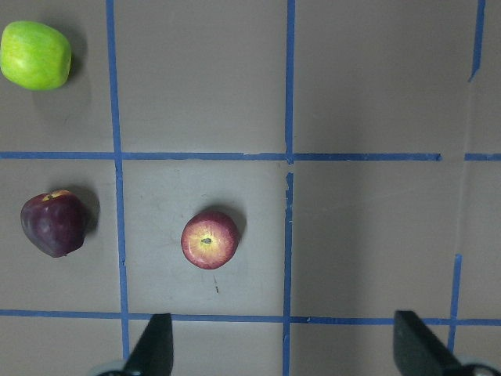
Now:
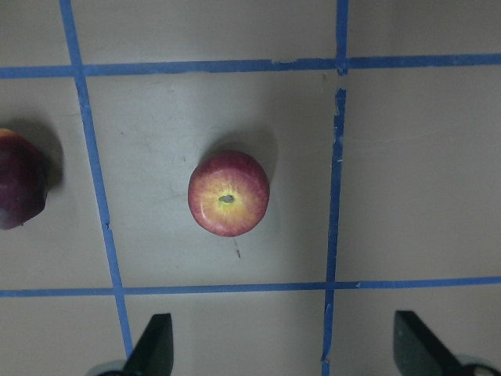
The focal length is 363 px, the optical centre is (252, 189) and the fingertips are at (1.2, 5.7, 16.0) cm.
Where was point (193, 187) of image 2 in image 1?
[185, 232]
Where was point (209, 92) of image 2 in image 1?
[202, 172]
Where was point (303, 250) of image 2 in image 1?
[265, 288]
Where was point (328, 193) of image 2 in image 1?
[283, 244]
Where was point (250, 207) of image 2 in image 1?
[222, 247]
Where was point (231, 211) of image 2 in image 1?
[208, 249]
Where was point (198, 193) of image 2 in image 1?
[187, 236]
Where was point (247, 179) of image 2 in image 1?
[221, 228]
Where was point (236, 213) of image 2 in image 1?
[212, 251]
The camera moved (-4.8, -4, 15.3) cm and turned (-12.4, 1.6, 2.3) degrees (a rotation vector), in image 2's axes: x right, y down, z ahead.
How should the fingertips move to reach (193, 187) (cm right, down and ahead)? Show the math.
Match in image 1: (185, 232)
Lens distortion: small
With the camera's turn undone = (185, 232) rotated by (12.4, -1.6, -2.3) degrees = (175, 156)
Shift in y = 156 - 187 = -31 px
Pixels from centre = 156 - 189 = -33 px
Depth = (focal length × move down - pixels from centre × move ahead) / shift = (363 × (-4) - (-33) × 15.3) / (-31) = (-1452 - (-504.9)) / (-31) = -947.1 / (-31) = 30.6 cm
Right of the camera = (x - centre x) × depth / focal length = (193 - 252) × 30.6 / 363 = -5.0 cm
Down from the camera = (y - centre y) × depth / focal length = (187 - 189) × 30.6 / 363 = -0.2 cm
Offset = (right, down, depth) - fingertips = (-5.0, -0.2, 30.6) - (1.2, 5.7, 16.0) = (-6.2, -5.9, 14.6) cm
Between the fingers? no
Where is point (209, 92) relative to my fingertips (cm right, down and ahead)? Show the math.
Match in image 1: (202, 172)
Lens distortion: small
With the camera's turn undone = (202, 172) rotated by (12.4, -1.6, -2.3) degrees = (187, 93)
Shift in x = 187 - 209 = -22 px
Pixels from centre = 187 - 252 = -65 px
Depth = (focal length × move right - pixels from centre × move ahead) / shift = (363 × (-4.8) - (-65) × 15.3) / (-22) = (-1742.4 - (-994.5)) / (-22) = -747.9 / (-22) = 34.0 cm
Right of the camera = (x - centre x) × depth / focal length = (209 - 252) × 34.0 / 363 = -4.0 cm
Down from the camera = (y - centre y) × depth / focal length = (92 - 189) × 34.0 / 363 = -9.1 cm
Offset = (right, down, depth) - fingertips = (-4.0, -9.1, 34.0) - (1.2, 5.7, 16.0) = (-5.2, -14.8, 18.0) cm
Between the fingers? no
